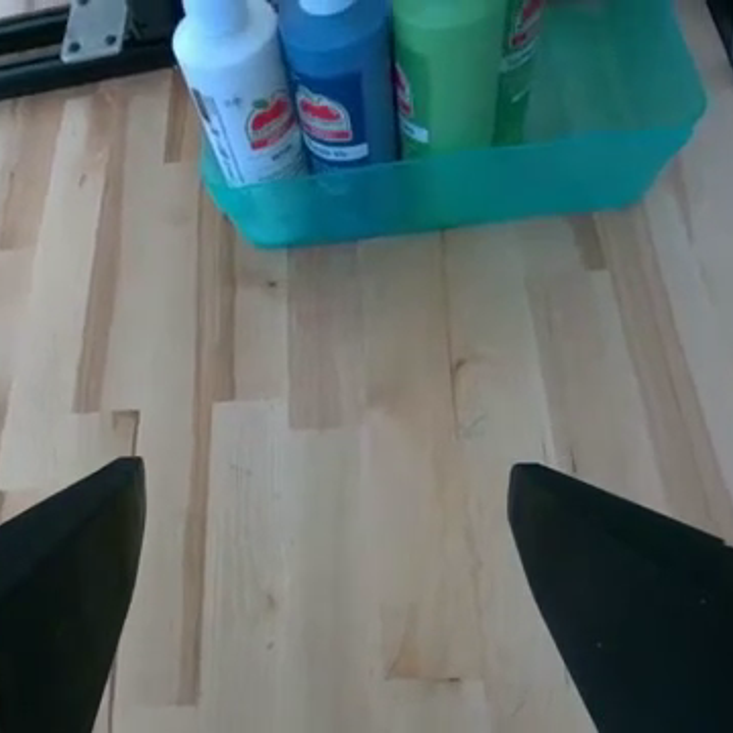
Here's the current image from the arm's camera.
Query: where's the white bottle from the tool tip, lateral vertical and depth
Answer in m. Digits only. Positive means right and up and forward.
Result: (-0.028, 0.073, 0.232)
